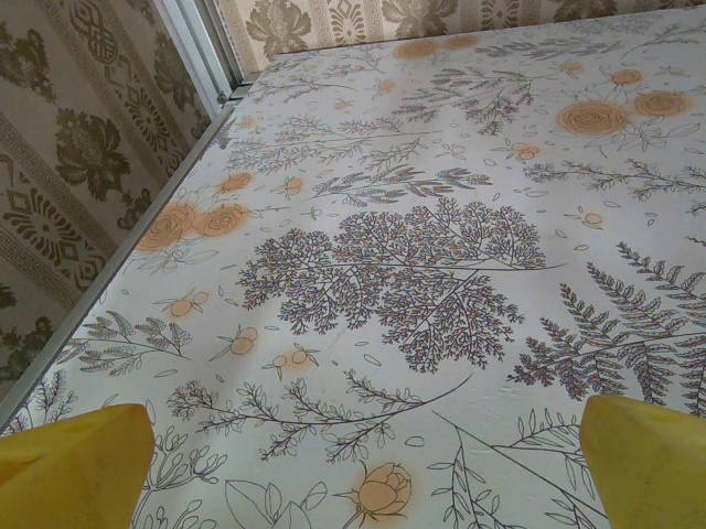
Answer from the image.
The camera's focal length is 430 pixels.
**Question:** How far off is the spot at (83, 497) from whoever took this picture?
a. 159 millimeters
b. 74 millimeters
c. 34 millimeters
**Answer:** b

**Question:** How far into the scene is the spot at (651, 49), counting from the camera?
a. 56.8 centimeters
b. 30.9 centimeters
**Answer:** b

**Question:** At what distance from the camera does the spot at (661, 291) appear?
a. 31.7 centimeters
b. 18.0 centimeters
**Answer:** b

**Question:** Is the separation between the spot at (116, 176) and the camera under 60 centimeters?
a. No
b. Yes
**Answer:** b

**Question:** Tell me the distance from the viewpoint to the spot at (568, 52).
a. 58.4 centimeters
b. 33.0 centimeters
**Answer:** b

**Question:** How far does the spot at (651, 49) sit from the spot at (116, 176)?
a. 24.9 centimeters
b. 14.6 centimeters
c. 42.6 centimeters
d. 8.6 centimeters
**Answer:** c

